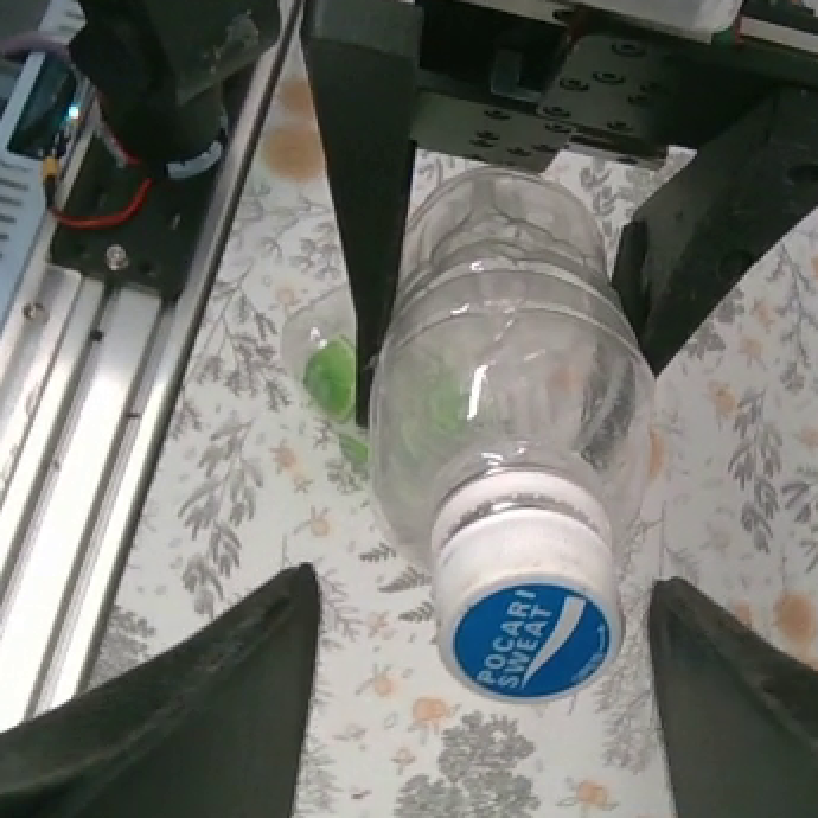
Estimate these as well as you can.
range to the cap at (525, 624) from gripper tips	0.4 inches
